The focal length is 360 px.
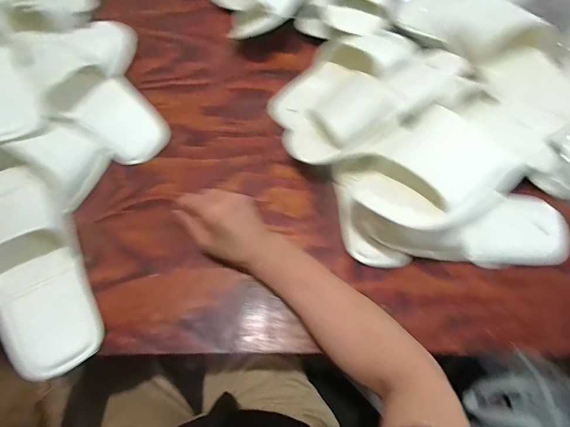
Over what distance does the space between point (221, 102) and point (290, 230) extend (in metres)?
0.24

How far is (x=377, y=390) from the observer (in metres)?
0.35

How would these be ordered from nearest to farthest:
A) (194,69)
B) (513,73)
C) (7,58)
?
(7,58), (513,73), (194,69)

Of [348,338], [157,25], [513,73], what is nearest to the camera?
[348,338]

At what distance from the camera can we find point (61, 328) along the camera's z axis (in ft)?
1.30

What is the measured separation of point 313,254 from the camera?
0.44 meters

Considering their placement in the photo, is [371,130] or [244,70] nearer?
[371,130]

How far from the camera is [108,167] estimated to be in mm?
496

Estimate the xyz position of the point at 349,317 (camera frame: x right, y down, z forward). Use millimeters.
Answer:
(67, 109, 382)

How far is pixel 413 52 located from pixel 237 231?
37.1 cm

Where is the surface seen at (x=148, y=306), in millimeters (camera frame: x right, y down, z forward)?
(-160, 110, 425)

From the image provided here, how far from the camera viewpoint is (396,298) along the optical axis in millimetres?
434

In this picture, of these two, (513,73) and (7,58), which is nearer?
(7,58)

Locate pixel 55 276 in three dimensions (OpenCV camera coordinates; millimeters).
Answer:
(-269, 74, 421)

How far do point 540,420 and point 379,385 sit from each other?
54.8 cm

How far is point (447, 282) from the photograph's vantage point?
0.44m

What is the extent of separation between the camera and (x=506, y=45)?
0.50 m

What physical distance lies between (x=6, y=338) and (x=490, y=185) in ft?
1.78

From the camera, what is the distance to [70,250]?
1.430ft

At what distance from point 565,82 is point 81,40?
0.68m

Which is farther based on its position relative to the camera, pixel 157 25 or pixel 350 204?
pixel 157 25

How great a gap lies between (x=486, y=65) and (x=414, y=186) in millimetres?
264

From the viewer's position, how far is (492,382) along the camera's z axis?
743 millimetres
